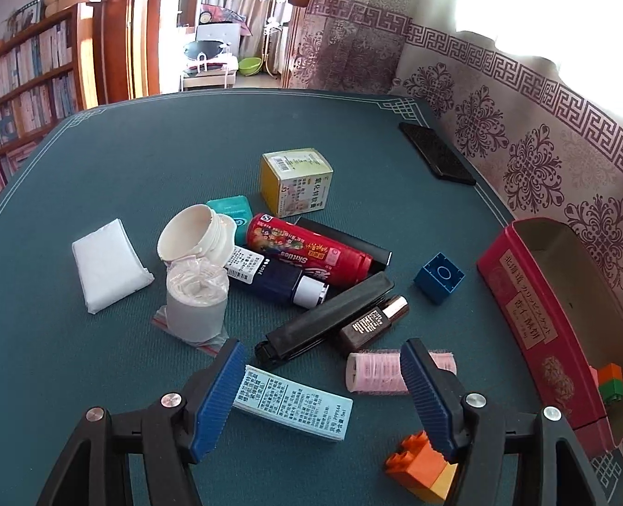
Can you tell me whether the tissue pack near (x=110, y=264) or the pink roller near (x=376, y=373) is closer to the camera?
the pink roller

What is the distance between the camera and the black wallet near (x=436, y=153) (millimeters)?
396 mm

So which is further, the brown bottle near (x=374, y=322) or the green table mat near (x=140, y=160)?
the green table mat

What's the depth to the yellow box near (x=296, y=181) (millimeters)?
229 mm

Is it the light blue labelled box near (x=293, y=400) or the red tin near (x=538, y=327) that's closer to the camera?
the light blue labelled box

